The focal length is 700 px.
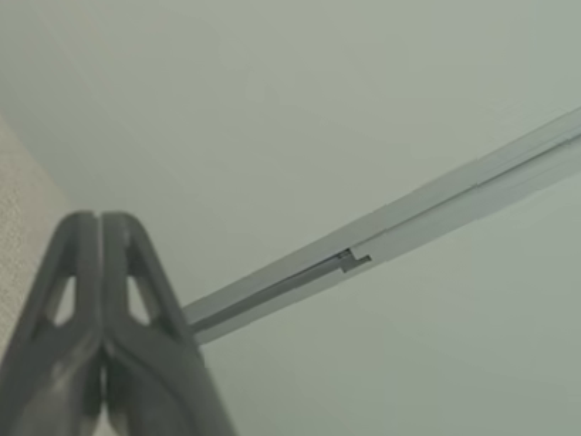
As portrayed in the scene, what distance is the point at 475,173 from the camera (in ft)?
2.710

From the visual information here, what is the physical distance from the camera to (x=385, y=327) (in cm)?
90.0

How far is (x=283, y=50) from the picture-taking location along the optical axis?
716 millimetres

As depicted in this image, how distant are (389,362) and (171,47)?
0.478 metres

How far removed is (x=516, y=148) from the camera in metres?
0.819

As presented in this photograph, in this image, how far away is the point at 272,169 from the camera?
0.772m

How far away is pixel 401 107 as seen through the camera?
0.766 metres

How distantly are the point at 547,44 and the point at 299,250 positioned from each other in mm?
325

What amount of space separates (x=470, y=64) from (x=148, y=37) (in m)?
0.324

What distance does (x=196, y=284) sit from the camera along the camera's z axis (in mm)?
817

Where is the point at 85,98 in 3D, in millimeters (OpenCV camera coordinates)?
(-209, -124, 699)

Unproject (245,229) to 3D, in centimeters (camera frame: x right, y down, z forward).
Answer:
(-5.1, 1.3, 79.7)

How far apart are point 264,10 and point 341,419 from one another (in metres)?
0.533

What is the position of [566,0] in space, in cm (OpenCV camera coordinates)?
(25.7, -20.9, 73.1)

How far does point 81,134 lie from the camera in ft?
2.341

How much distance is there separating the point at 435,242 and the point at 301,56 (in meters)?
0.280

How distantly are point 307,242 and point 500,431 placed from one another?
1.233 feet

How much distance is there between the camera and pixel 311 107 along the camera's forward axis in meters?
0.748
